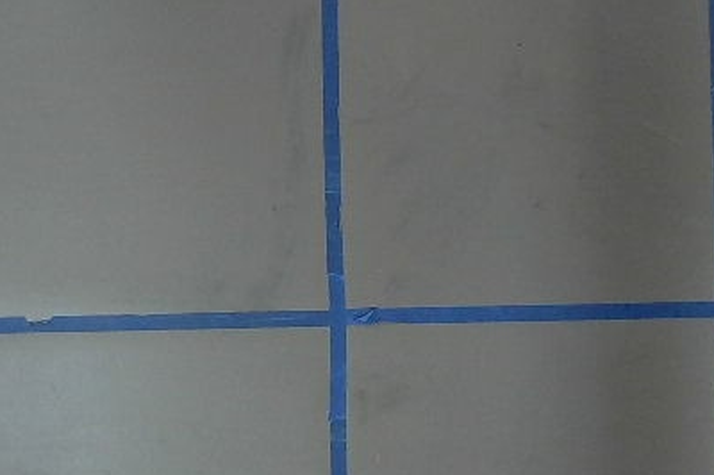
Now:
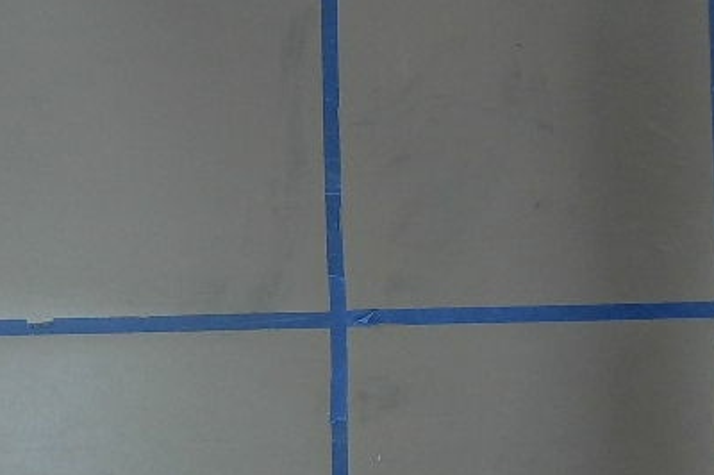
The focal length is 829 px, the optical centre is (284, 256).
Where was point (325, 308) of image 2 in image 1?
[325, 306]
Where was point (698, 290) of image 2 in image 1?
[698, 290]
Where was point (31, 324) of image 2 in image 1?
[30, 321]
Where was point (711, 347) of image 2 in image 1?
[710, 347]
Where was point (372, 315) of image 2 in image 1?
[371, 313]
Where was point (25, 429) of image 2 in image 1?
[24, 427]
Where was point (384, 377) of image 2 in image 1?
[384, 376]
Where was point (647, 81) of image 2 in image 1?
[647, 80]
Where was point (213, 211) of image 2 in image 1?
[213, 209]
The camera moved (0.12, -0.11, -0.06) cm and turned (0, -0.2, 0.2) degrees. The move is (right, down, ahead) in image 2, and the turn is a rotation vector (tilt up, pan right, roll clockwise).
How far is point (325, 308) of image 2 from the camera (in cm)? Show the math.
Same point in image 1: (325, 306)
Lens distortion: small
Corrected for the turn = (325, 306) rotated by (0, 0.2, -0.2) degrees = (328, 306)
Shift in x = 328 − 325 = 3 px, too small to triangulate
Estimated depth ≈ 50.6 cm
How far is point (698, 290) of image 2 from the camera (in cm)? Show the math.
Same point in image 1: (698, 290)
Lens distortion: small
Corrected for the turn = (698, 290) rotated by (0, 0.2, -0.2) degrees = (702, 289)
Shift in x = 702 − 698 = 4 px, too small to triangulate
Estimated depth ≈ 50.4 cm
